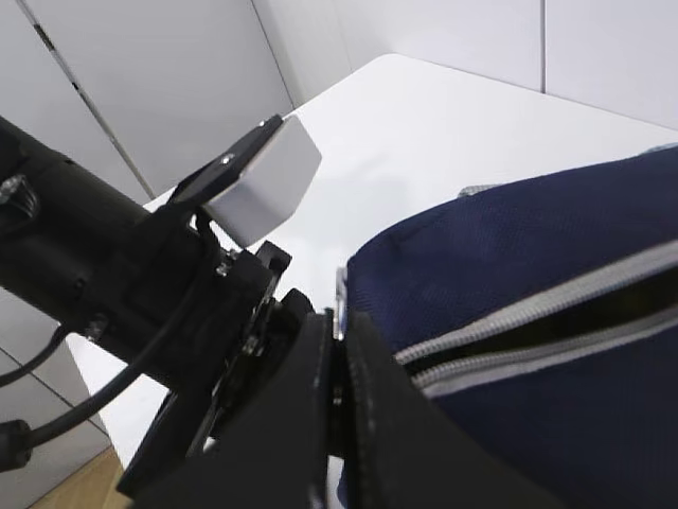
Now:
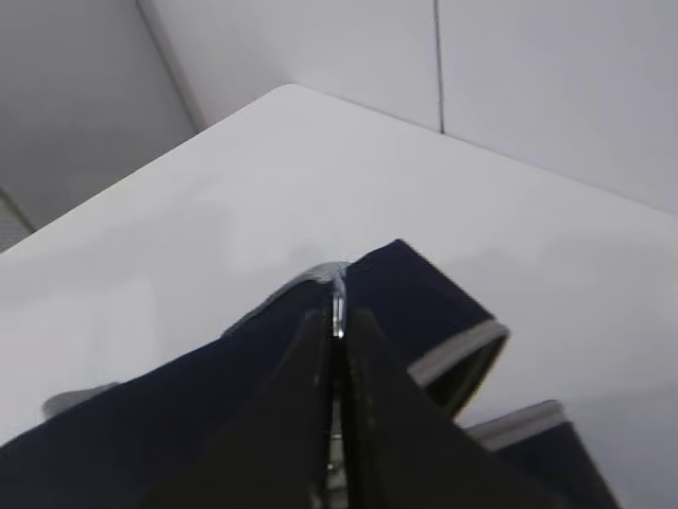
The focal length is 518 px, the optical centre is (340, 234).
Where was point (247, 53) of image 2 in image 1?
[348, 27]
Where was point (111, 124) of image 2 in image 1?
[222, 100]
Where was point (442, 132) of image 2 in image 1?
[543, 91]
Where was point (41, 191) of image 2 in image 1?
[163, 160]
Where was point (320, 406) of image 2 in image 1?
on the gripper
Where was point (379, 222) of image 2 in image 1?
[480, 177]
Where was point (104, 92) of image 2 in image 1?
[216, 70]
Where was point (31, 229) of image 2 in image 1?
[152, 197]
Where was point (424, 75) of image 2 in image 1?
[527, 35]
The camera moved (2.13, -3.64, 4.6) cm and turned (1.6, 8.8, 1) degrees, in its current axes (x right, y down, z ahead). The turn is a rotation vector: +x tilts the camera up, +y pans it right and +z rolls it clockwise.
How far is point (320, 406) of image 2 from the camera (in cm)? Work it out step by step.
In image 1: it moves with the camera, so can't triangulate
Estimated depth ≈ 8.0 cm
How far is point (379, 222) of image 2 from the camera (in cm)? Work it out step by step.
In image 1: (480, 177)
Lens distortion: small
With the camera's turn undone = (480, 177) rotated by (-1.6, -8.8, -1) degrees = (396, 191)
Parallax in y = 191 - 222 = -31 px
Pixels from centre = 191 - 234 = -43 px
Depth = (focal length · move down - pixels from centre · move ahead) / parallax = (518 · (-3.64) - (-43) · 4.6) / (-31) = (-1885.52 - (-197.8)) / (-31) = -1687.72 / (-31) = 54.4 cm
